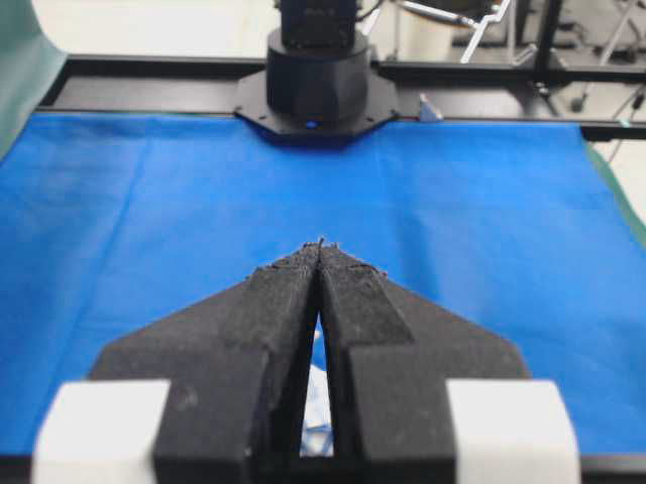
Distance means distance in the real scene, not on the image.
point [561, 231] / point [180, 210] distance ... 16.1 inches
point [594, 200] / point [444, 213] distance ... 7.0 inches
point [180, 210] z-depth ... 27.4 inches
